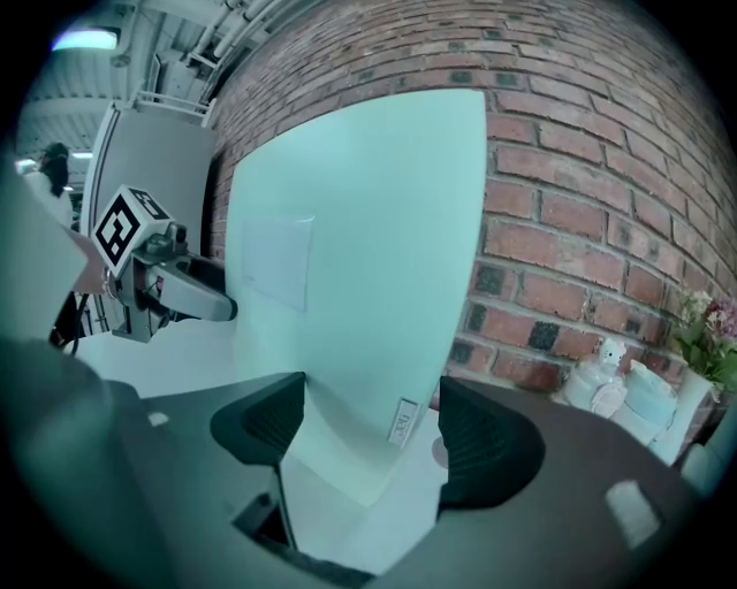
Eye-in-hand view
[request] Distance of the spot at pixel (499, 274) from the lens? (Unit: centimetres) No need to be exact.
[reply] 20 cm
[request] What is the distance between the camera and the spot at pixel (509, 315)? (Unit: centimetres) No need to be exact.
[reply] 20 cm
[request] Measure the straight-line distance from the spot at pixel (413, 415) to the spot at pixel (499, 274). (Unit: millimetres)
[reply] 219 mm
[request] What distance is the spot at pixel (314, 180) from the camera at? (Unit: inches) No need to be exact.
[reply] 3 in
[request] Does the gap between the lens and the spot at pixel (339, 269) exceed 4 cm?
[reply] yep
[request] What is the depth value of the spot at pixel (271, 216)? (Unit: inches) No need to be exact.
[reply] 4 in
